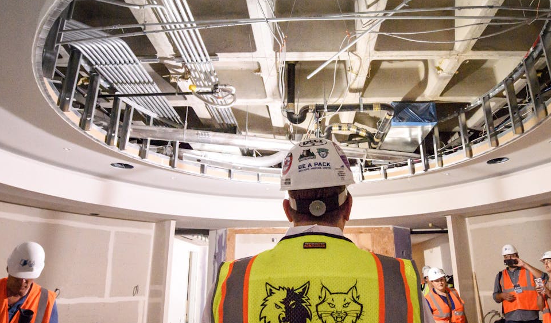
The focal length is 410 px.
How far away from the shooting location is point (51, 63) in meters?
2.80

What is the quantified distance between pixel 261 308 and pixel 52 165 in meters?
4.73

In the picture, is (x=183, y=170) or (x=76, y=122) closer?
(x=76, y=122)

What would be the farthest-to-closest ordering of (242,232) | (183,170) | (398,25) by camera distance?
1. (242,232)
2. (183,170)
3. (398,25)

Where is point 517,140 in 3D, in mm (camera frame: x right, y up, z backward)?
(2332, 205, -3716)

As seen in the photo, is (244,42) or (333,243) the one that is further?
(244,42)

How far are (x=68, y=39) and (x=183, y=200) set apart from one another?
12.1 feet

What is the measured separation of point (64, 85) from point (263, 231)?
189 inches

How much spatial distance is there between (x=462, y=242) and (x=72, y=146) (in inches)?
223

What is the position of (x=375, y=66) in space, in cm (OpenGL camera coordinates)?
(100, 95, -394)

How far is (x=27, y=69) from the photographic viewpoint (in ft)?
8.75

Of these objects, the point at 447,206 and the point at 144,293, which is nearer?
the point at 447,206

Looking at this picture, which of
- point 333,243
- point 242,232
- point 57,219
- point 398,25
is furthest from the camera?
point 242,232

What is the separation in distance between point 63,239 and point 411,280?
616cm

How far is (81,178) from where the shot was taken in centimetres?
534

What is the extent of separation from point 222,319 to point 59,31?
8.22 feet

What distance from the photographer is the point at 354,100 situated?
14.2 ft

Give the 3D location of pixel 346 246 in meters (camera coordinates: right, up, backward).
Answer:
(0.19, -0.22, -1.06)

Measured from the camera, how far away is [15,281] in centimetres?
265

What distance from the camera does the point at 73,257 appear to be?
6181 mm

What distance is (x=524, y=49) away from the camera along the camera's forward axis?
329cm

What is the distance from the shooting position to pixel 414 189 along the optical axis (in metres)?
6.02

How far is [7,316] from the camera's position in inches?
102
